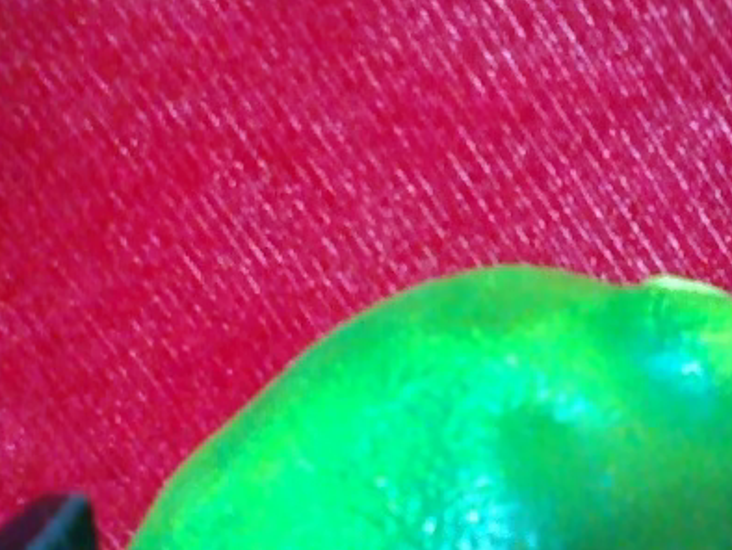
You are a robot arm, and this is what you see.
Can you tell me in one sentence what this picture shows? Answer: A shiny green fruit, possibly a lime, sits partly in view on a pinkish-red woven fabric, with a small dark object at the lower left edge.
Determine whether point (x=296, y=25) is positioned at a distance of less than 2.3in from the camera. Yes or no? Answer: No
Work out how far point (x=71, y=257) is from the fruit at (x=485, y=504). (in inches) Answer: Approximately 3in
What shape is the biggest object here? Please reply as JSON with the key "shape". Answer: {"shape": "rounded"}
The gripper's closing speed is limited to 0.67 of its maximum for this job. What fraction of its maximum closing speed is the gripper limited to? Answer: The gripper is limited to 0.67 of its maximum closing speed.
How much distance separates the camera from point (x=602, y=385)? (in inches) Answer: Approximately 3in
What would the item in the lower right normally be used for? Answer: It looks like a citrus fruit, which is normally used for eating or for its juice.
Checking: how far is the fruit at (x=485, y=504) from my camera right now? (in inches) Answer: Approximately 3in
